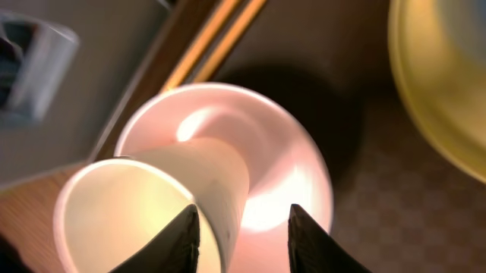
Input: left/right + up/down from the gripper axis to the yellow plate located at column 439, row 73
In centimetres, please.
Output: 10.8 centimetres to the right, then 4.7 centimetres up
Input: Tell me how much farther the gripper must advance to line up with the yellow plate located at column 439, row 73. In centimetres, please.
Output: roughly 6.4 centimetres
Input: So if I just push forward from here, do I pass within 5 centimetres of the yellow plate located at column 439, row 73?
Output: no
